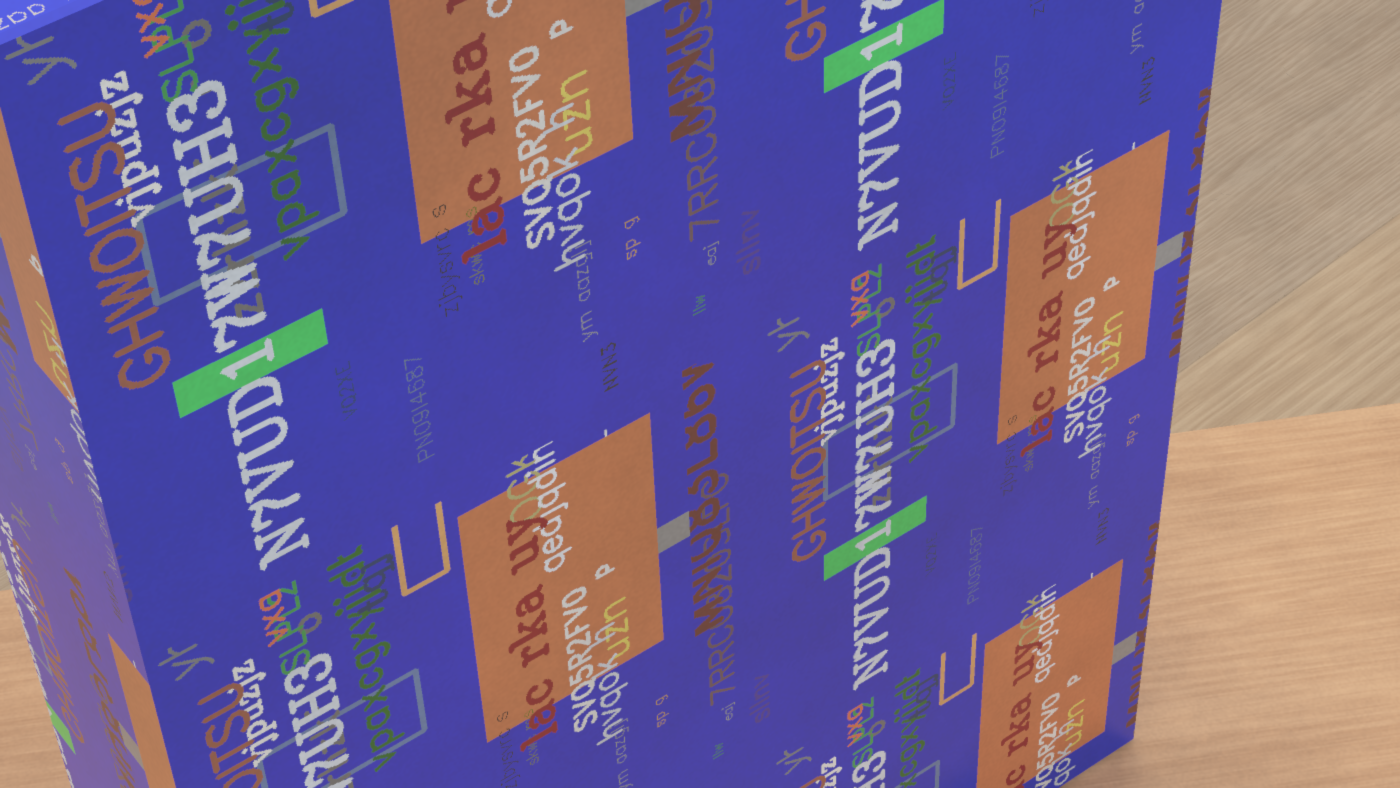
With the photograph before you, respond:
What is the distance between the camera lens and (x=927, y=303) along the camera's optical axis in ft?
1.444

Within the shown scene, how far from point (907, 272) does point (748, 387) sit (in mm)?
30

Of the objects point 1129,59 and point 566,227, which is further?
point 1129,59

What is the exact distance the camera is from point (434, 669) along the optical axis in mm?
417

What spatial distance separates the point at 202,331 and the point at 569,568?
90mm

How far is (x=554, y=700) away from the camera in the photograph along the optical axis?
1.442 feet

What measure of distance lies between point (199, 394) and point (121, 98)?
0.155 feet

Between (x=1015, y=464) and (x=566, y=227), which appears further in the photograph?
(x=1015, y=464)

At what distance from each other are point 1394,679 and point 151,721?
28.5 centimetres

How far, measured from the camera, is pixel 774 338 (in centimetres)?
42.1

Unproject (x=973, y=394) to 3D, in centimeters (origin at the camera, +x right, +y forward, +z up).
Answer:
(4.4, 46.3, 0.0)

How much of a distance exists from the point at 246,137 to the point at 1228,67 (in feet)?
6.604

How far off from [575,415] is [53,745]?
0.218 metres

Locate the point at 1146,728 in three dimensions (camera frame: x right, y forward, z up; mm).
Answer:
(88, 572, -66)

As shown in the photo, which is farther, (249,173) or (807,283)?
(807,283)

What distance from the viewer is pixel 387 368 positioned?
0.374 meters

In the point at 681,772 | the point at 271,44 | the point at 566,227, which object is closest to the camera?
the point at 271,44

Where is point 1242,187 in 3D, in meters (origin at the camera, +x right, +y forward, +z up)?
(0.407, 2.179, 0.155)

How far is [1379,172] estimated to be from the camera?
2186 millimetres

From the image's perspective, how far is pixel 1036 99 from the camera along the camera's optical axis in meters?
0.427

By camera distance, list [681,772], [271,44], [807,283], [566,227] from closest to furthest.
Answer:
[271,44] → [566,227] → [807,283] → [681,772]

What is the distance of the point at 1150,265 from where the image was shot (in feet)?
1.553

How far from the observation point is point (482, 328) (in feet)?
1.248
